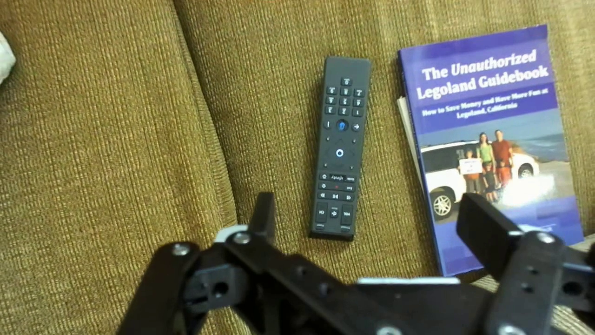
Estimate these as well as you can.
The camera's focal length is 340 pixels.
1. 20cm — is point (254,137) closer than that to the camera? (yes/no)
No
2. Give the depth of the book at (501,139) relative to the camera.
35cm
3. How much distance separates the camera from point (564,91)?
36cm
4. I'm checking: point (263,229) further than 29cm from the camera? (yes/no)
No
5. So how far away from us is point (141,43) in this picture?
32cm
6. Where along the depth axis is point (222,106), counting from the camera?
36cm
